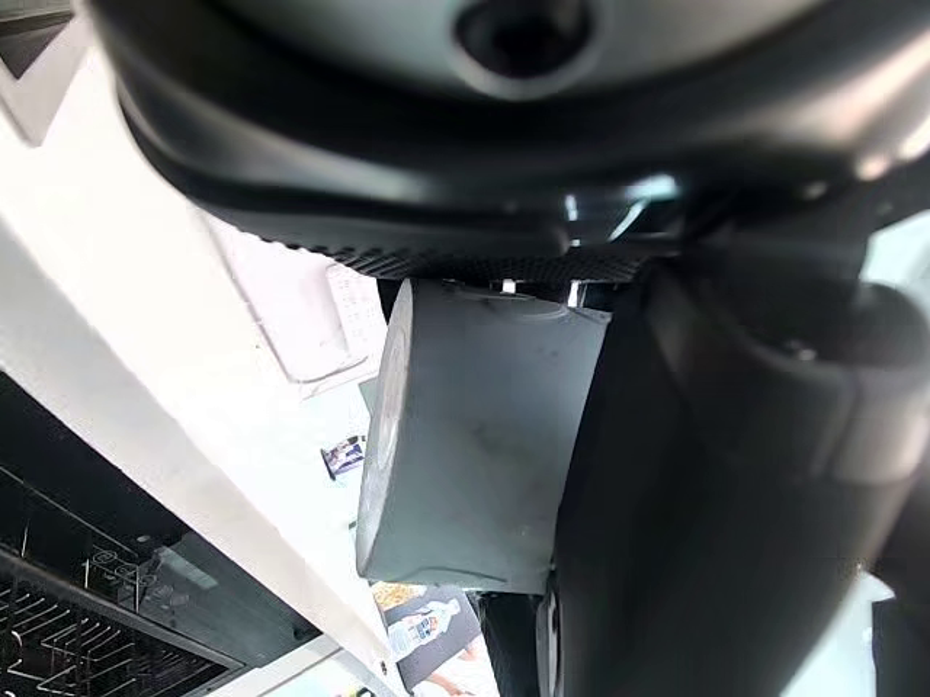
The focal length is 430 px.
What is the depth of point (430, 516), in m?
0.080
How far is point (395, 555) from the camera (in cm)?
8.2
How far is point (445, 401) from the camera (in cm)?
7.8
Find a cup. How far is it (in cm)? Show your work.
Location: (480, 436)
Endpoints: (442, 584), (505, 292)
Apparent size = √((505 - 442)² + (584 - 292)²) = 299 px
Real size ≈ 5.8 cm
Distance from the camera = focal length · real size / apparent size = 430 · 5.8 / 299 = 8.3 cm
